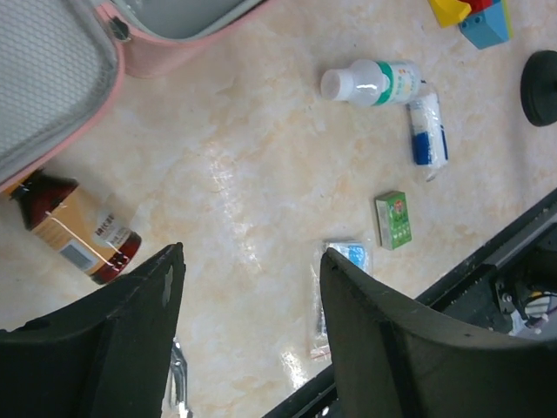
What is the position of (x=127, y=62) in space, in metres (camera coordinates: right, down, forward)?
(-0.105, -0.102, 0.252)

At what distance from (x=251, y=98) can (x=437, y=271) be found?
0.332m

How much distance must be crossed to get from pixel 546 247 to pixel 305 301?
1.501 ft

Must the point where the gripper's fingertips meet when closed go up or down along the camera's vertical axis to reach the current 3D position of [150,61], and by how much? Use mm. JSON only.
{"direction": "up", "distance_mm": 118}

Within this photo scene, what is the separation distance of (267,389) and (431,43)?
0.431 meters

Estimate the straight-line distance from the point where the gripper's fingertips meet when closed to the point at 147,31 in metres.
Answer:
0.150

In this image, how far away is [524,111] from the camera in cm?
57.8

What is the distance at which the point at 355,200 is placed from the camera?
415 mm

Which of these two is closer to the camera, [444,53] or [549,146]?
[444,53]

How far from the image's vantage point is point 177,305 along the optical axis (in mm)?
138

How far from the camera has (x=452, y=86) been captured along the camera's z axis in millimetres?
487

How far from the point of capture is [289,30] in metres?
0.354

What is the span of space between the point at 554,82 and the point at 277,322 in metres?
0.549

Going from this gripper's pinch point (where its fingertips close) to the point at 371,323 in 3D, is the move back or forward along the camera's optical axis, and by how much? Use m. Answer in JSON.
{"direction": "back", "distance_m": 0.063}

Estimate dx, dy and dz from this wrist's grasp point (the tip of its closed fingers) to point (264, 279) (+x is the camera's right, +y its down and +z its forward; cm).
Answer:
(-0.2, 4.8, 21.2)

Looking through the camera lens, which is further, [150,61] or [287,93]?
[287,93]

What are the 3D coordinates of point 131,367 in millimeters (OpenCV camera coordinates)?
(-34, 37, 85)

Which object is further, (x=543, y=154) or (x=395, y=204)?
(x=543, y=154)

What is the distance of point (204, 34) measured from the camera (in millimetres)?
227

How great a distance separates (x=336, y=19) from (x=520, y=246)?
449 mm

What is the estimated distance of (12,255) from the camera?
0.812 ft

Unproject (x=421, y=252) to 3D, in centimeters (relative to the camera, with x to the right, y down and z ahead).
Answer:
(17.7, 5.5, 48.1)

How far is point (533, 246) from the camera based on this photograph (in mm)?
607

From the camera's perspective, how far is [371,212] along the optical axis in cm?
42.9

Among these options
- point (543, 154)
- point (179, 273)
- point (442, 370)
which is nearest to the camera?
point (442, 370)

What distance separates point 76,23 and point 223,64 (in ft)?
0.472

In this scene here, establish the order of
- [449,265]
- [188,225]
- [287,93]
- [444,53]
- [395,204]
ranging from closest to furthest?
[188,225]
[287,93]
[395,204]
[444,53]
[449,265]
